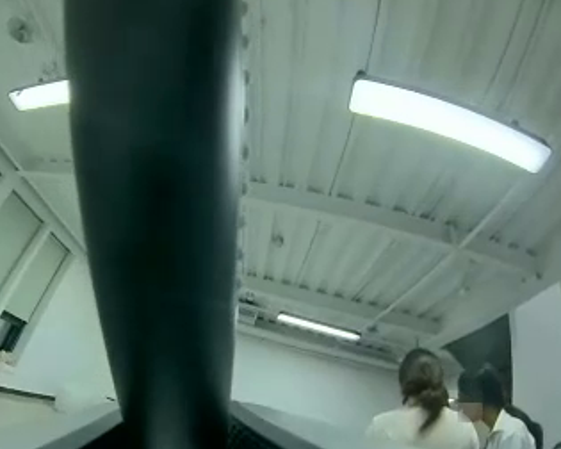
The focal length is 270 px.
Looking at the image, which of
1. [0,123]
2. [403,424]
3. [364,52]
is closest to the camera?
[403,424]

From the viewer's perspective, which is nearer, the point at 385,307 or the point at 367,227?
the point at 367,227

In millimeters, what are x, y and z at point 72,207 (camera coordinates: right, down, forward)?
(-2870, -359, 3061)

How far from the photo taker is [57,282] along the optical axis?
3.21 metres

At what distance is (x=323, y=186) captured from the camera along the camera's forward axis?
7.541 ft

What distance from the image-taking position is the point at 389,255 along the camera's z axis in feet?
9.19

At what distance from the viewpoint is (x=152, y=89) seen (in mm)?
41

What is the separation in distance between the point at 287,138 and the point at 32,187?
11.021 ft

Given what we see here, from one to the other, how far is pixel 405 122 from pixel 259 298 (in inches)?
131.14

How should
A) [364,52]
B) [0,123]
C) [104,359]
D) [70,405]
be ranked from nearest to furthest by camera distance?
[364,52] < [0,123] < [70,405] < [104,359]

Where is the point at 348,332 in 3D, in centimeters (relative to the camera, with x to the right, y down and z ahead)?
(97.9, 142.1, 361.5)

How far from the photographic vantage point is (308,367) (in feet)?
14.54

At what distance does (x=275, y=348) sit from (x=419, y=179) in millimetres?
3693

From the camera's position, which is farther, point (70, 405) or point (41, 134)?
point (70, 405)

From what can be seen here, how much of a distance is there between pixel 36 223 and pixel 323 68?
3.98 m

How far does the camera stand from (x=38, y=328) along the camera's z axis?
2751mm

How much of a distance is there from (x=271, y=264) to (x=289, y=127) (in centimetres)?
184.1

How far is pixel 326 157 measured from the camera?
2.09m

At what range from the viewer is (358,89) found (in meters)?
1.33

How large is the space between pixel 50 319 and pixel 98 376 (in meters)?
1.41

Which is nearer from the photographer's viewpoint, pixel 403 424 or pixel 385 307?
pixel 403 424

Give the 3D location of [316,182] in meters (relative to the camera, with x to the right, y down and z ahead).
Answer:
(0.289, -0.336, 2.282)

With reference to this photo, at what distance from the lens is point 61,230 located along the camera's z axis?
3268mm
